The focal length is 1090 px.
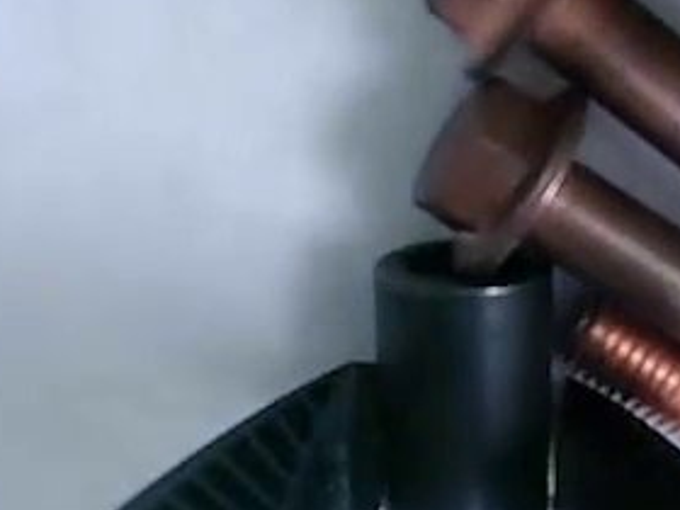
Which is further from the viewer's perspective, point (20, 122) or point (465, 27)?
point (20, 122)

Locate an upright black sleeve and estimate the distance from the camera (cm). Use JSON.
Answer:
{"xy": [467, 479], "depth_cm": 9.9}

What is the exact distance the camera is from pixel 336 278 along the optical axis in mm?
112

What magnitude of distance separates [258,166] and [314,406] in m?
0.024

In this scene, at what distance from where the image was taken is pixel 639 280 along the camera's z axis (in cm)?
9.5

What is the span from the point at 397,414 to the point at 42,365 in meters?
0.040

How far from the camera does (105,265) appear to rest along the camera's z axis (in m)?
0.115

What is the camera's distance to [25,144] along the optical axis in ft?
0.368

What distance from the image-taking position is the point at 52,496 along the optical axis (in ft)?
0.402

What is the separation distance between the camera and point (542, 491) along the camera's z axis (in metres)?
0.103

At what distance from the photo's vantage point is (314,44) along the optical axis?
106mm

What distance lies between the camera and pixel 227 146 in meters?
0.109

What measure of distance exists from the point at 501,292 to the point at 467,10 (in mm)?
24

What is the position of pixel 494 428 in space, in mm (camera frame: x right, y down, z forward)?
(14, 16, 98)

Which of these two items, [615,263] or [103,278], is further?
[103,278]

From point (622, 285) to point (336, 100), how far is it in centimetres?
3.3

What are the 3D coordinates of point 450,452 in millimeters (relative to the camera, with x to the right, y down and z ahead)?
(10, 18, 99)
